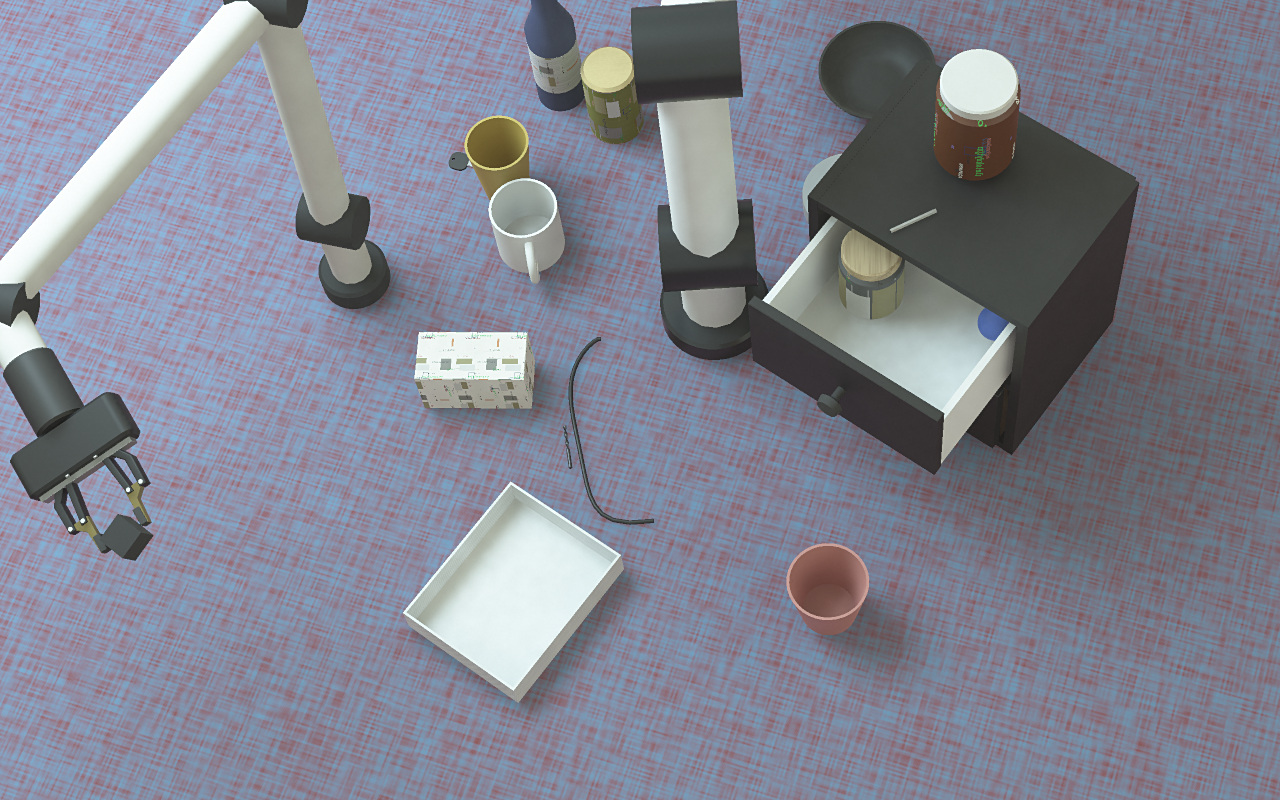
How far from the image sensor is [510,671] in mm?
2674

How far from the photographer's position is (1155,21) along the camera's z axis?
2985mm

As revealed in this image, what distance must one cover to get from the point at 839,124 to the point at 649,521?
0.571m

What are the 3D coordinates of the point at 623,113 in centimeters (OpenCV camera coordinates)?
(-2.0, -34.4, 291.0)

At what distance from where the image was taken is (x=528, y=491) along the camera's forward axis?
2.773 metres

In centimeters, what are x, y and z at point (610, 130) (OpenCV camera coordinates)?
(-3.6, -32.7, 293.8)

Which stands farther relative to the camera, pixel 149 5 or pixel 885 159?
pixel 149 5

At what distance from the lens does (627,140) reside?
2.963m

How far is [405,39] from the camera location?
3066mm

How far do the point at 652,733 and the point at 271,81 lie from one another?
808 millimetres

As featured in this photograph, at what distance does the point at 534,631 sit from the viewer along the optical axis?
269.3 cm

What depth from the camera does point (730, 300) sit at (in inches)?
108.79

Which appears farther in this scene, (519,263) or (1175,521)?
(519,263)

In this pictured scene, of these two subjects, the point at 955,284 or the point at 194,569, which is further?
the point at 194,569

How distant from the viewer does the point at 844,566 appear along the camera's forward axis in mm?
2649

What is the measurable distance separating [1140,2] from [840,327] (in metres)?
0.673

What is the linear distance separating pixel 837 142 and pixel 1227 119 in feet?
1.536
